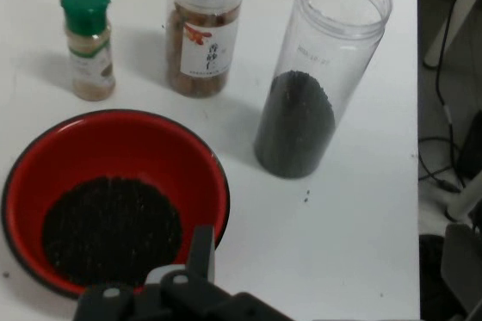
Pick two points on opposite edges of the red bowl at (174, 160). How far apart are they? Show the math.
Real size ≈ 15.3 cm
Opposite edges: (11, 249), (208, 148)
Apparent size = √((208 − 11)² + (249 − 148)²) = 221 px
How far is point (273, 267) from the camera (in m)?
0.42
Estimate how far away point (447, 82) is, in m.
1.34
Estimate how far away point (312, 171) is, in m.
0.47
